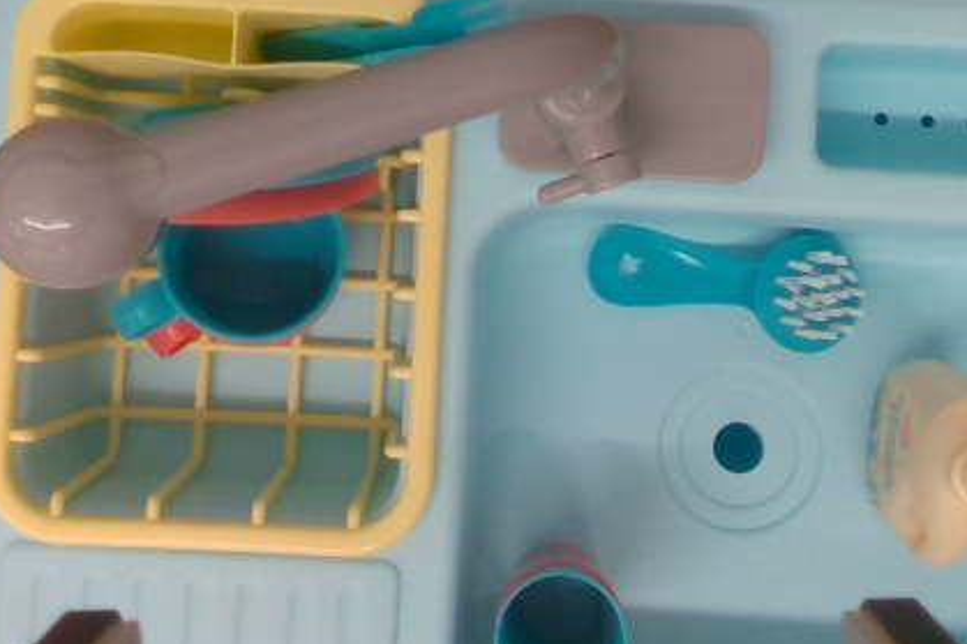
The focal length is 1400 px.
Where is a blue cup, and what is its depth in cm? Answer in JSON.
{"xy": [250, 285], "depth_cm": 47.4}
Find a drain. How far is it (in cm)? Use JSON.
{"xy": [737, 439], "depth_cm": 51.0}
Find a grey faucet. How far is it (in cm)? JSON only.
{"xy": [81, 192], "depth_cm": 25.9}
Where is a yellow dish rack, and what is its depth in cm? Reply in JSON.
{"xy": [296, 446], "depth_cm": 50.1}
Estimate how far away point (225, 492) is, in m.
0.467
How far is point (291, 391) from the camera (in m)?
0.498
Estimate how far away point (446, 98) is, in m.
0.291
